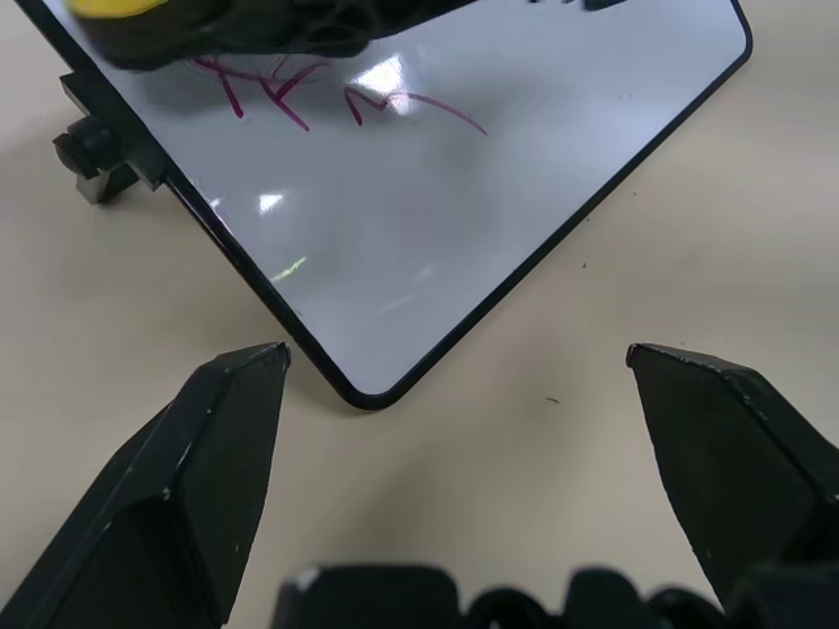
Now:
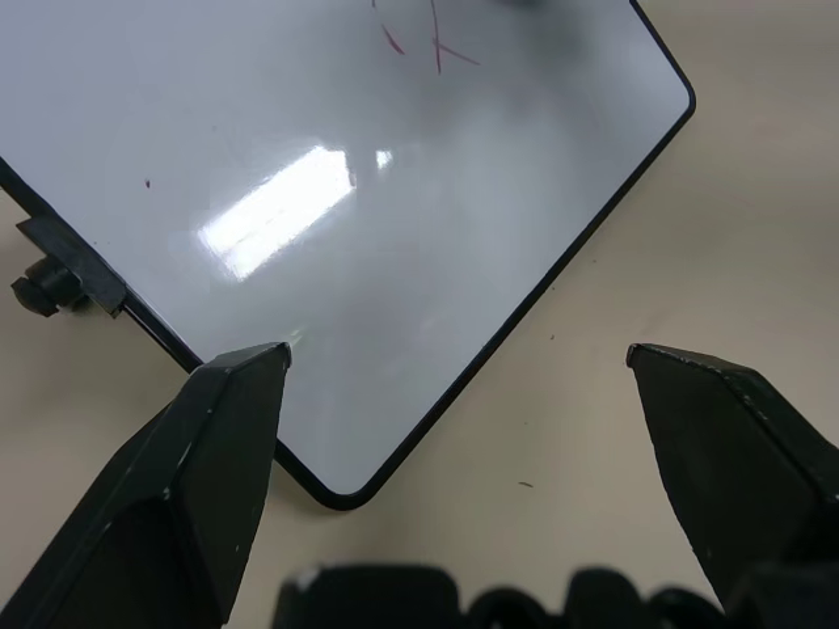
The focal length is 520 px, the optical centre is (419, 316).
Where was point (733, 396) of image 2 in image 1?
on the gripper
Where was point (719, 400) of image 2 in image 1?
on the gripper
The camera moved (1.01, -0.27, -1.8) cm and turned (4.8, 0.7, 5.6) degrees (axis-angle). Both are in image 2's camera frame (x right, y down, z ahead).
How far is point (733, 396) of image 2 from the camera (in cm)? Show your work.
In image 1: it moves with the camera, so can't triangulate
Depth by eye ≈ 7.2 cm
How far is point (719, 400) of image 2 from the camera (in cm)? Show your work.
In image 1: it moves with the camera, so can't triangulate
Depth by eye ≈ 7.5 cm
